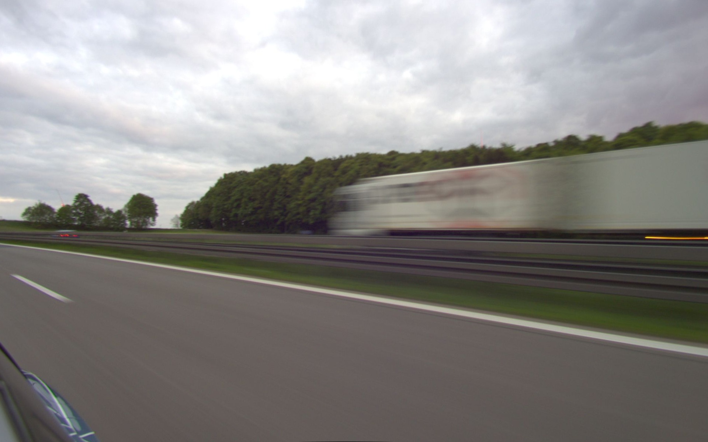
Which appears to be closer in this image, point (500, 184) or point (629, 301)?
point (629, 301)

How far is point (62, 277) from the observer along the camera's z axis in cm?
1100

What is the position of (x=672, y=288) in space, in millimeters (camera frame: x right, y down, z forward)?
(4376, 898, 4965)

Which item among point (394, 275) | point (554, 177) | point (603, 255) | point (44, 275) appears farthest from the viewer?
point (554, 177)

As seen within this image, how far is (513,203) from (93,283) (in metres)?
14.1

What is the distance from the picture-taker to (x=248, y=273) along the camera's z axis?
35.6 ft

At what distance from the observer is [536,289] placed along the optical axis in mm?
6573

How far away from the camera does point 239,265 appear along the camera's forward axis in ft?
45.3

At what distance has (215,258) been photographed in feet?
47.6

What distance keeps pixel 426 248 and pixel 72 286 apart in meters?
8.86

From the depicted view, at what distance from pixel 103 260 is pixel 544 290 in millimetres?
17560

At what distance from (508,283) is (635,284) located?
1.74 m

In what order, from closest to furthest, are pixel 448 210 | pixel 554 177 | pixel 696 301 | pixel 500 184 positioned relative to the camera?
pixel 696 301
pixel 554 177
pixel 500 184
pixel 448 210

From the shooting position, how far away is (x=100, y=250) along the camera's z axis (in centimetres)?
2146

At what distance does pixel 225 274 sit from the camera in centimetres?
1119

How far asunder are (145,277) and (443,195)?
11842 millimetres

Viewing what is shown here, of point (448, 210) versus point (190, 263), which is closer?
point (190, 263)

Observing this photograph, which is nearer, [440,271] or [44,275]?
[440,271]

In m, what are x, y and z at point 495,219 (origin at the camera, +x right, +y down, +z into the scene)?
(5.90, -0.01, 14.83)

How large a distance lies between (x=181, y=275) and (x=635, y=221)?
15.2 meters

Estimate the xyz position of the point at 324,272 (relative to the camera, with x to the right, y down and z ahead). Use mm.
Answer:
(-691, 1472, 10618)

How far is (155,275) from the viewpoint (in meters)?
11.1

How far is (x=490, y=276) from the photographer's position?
6562mm
